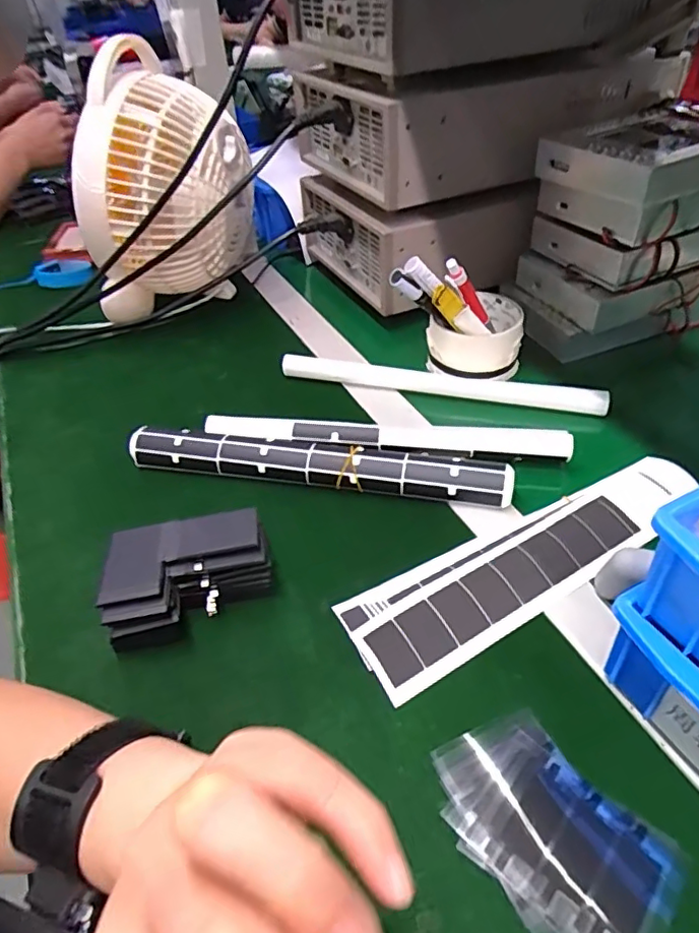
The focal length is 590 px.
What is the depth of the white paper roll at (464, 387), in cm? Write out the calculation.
Edge pixels: (281, 364), (609, 404)
Physical span ≈ 29.5 cm
Apparent span = √((609 - 281)² + (404 - 364)²) = 330 px
Distance = focal length · physical span / apparent span = 590 · 29.5 / 330 = 52.7 cm
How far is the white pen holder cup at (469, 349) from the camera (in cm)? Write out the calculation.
Edge pixels: (426, 334), (524, 334)
Physical span ≈ 9.2 cm
Apparent span = 524 - 426 = 98 px
Distance = focal length · physical span / apparent span = 590 · 9.2 / 98 = 55.4 cm
